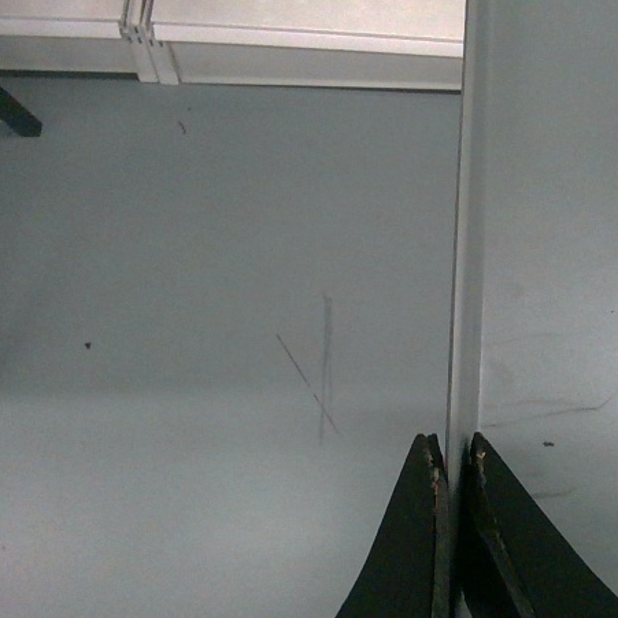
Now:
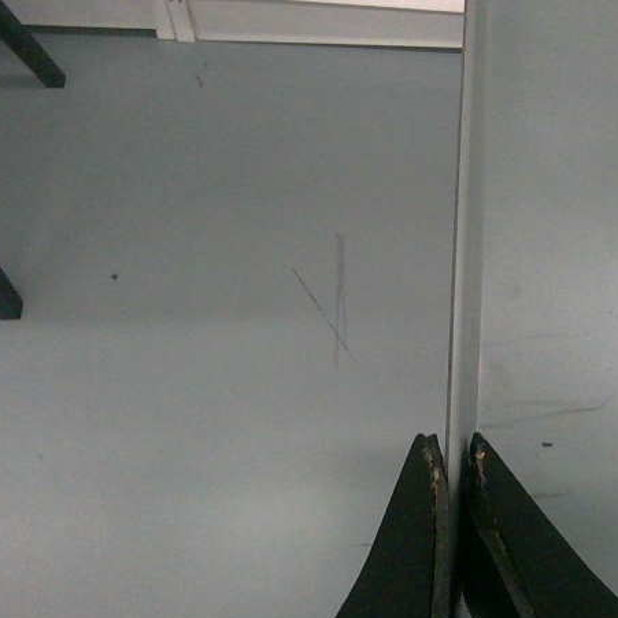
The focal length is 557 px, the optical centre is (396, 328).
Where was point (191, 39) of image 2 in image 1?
[174, 81]
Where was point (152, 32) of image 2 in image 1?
[133, 75]
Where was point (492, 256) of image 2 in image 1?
moved
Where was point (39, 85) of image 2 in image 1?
[11, 134]
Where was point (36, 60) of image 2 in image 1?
[8, 112]
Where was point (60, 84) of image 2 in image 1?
[36, 132]
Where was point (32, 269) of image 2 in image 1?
[0, 337]
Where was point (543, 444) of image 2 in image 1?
moved
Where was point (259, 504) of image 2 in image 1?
[237, 597]
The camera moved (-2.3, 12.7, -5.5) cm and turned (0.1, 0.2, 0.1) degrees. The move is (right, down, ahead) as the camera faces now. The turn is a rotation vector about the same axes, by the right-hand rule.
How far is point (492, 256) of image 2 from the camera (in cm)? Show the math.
In image 1: it moved, so can't triangulate
Estimated depth ≈ 11.7 cm
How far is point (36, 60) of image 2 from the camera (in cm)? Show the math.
In image 1: (8, 112)
Lens distortion: small
Corrected for the turn = (8, 112) rotated by (-0.1, -0.2, -0.1) degrees = (5, 113)
Shift in y = 113 - 60 = 53 px
Pixels from centre = 113 - 328 = -215 px
Depth = (focal length × move down - pixels from centre × move ahead) / shift = (557 × 12.7 - (-215) × (-5.5)) / 53 = (7073.9 - 1182.5) / 53 = 5891.4 / 53 = 111.2 cm
